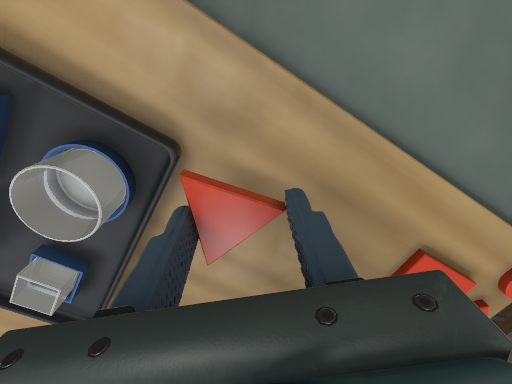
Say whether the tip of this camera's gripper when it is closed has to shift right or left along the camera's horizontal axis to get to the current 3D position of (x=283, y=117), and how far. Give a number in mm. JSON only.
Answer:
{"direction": "right", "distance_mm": 29}

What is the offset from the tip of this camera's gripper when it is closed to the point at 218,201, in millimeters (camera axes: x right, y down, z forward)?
(-11, -7, -13)

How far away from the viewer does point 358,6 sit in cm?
17.4

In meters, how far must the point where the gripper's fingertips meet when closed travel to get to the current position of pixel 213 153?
0.071

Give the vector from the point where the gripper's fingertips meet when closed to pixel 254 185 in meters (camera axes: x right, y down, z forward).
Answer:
(0.007, -0.017, 0.064)

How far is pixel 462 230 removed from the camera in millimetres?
241

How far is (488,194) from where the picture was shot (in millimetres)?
236

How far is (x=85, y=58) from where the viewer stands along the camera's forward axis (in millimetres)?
174

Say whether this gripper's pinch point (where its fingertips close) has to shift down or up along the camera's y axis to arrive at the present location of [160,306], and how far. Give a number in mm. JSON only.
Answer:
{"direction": "down", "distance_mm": 28}

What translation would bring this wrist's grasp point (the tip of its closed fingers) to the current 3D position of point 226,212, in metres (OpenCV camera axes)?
(-0.007, 0.000, -0.010)

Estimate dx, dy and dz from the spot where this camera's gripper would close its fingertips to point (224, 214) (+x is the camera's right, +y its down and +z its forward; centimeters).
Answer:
(-0.9, 0.1, -0.9)

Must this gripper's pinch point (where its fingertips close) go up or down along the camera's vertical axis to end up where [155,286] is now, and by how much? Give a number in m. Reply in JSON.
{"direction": "down", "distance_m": 0.022}

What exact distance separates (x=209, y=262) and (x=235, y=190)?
48 mm

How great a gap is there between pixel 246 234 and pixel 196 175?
0.043 m

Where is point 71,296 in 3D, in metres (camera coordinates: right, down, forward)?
(-0.163, 0.093, 0.230)

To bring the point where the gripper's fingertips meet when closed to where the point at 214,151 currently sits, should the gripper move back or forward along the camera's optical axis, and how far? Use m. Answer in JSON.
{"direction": "forward", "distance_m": 0.051}

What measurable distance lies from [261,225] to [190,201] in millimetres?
41

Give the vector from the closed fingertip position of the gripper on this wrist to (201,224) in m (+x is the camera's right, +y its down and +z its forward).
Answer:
(-0.022, 0.006, -0.007)

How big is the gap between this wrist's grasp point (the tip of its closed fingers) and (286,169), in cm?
7.4

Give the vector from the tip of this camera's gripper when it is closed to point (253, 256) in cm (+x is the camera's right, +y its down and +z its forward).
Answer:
(0.6, 5.0, 9.4)
